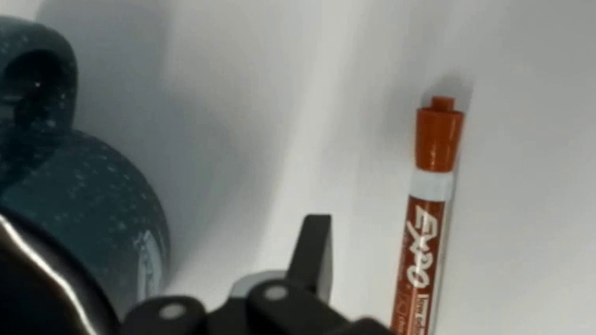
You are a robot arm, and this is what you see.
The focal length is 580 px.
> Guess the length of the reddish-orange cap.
Roughly 3.0 cm at its longest.
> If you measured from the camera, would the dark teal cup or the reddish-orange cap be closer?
The dark teal cup is in front.
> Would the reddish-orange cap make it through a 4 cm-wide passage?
yes
